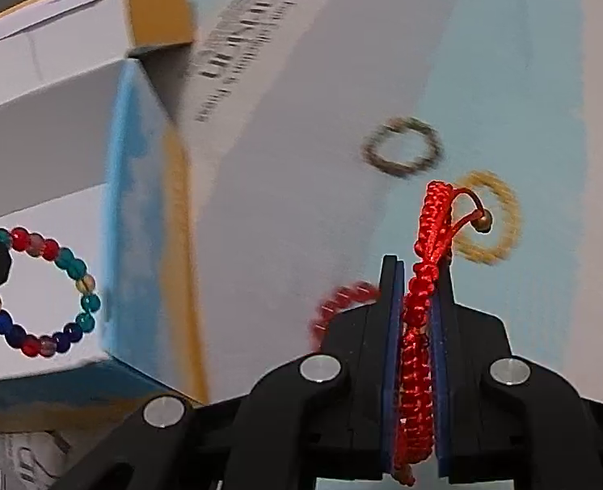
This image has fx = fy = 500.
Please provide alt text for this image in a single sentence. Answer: A black gripper holds a red braided cord above a pale, printed surface with several beaded rings, beside an open box containing a multicoloured beaded bracelet.
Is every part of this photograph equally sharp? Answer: No, the rings lying on the surface beyond the gripper appear blurred, while the gripper itself is clearer.
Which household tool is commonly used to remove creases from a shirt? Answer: A clothes iron.
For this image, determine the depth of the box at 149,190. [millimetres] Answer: 331 mm
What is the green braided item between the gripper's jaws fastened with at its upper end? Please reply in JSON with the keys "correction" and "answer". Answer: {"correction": "The braided item between the jaws is red, not green.", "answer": "Its upper end has a loop of thin cord with a small gold-coloured bead."}
